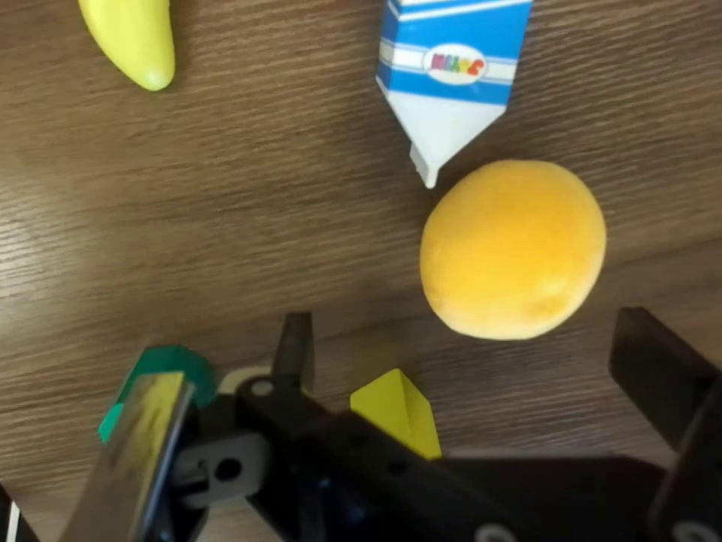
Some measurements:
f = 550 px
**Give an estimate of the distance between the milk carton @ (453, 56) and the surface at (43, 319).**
21.0 centimeters.

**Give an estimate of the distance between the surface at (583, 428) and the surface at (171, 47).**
26.1 centimeters.

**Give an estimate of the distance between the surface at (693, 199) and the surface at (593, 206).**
7.6 centimeters.

